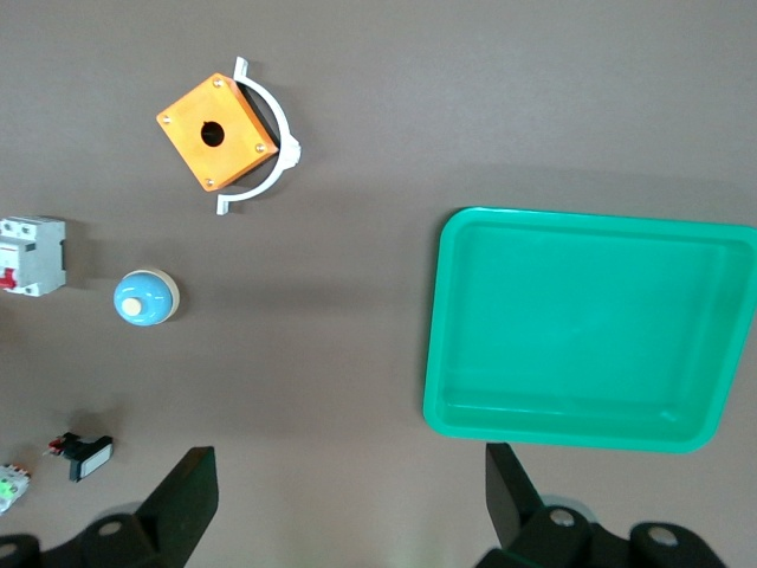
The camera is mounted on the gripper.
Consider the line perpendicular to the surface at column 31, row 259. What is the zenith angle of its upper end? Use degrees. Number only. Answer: 89
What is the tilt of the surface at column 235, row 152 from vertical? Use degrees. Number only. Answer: 87
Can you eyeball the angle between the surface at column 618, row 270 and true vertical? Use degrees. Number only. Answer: 90
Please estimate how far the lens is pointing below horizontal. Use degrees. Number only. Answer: 73
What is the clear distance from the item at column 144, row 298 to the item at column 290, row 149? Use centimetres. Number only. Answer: 9.6
